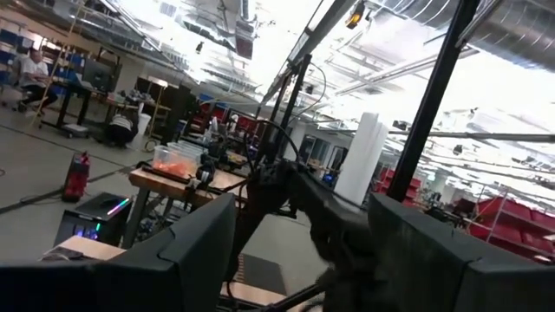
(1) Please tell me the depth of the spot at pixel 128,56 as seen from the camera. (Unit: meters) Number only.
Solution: 5.34
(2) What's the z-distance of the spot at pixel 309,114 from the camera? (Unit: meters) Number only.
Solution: 5.34
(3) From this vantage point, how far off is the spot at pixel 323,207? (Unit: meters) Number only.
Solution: 0.34
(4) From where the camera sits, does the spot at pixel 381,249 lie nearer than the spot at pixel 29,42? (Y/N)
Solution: Y.
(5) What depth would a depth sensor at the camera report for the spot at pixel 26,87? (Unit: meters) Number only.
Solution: 4.89
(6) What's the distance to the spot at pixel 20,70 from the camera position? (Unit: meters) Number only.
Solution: 4.84
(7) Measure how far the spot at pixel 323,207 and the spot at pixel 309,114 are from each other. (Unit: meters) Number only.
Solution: 5.10
